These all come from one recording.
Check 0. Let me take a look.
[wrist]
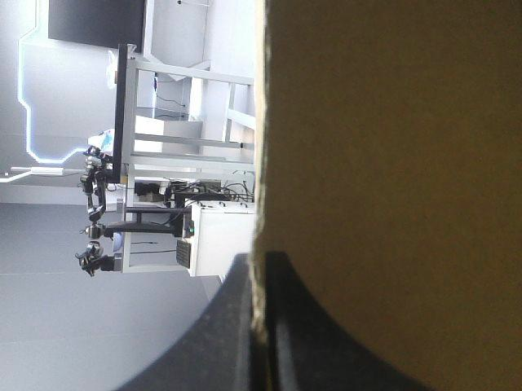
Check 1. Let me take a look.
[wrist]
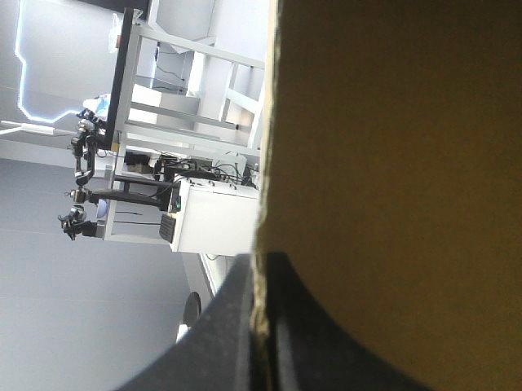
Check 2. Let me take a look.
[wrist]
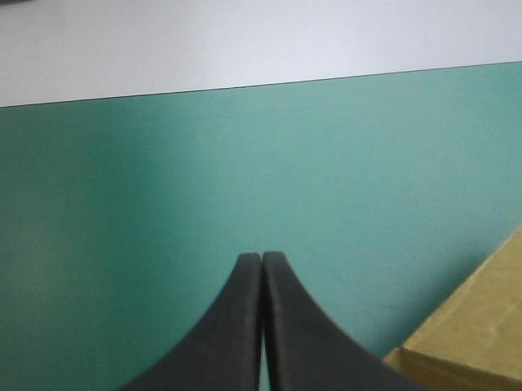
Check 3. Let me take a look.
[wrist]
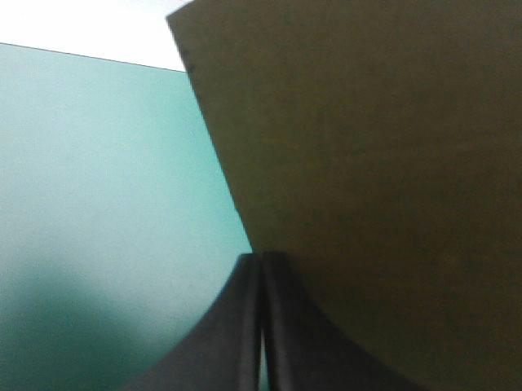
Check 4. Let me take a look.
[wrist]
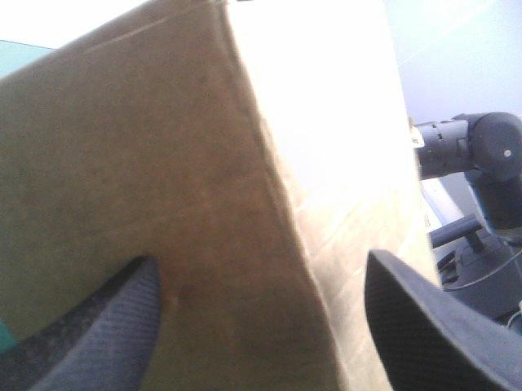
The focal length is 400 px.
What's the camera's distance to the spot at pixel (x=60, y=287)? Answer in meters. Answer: 0.13 metres
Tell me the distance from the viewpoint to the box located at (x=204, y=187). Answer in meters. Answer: 0.11 metres
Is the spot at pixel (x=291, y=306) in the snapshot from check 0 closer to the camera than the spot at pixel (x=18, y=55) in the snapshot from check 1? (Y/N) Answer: Y
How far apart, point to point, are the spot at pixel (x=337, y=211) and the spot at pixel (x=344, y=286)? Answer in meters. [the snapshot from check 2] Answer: 0.08 metres
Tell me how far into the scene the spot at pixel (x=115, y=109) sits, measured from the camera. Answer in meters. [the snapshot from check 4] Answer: 0.11 metres
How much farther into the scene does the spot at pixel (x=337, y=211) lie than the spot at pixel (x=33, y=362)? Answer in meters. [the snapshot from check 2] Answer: 0.11 metres
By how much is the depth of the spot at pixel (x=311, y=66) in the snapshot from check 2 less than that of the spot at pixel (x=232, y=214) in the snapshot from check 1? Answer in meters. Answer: 1.89 metres
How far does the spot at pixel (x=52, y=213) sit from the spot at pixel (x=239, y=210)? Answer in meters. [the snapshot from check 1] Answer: 2.17 metres
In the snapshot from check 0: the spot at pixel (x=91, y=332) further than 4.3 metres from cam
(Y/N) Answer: N
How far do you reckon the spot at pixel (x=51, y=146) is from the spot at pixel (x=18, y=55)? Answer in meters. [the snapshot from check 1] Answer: 0.99 metres
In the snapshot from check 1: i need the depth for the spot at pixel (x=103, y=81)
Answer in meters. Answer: 4.23 metres
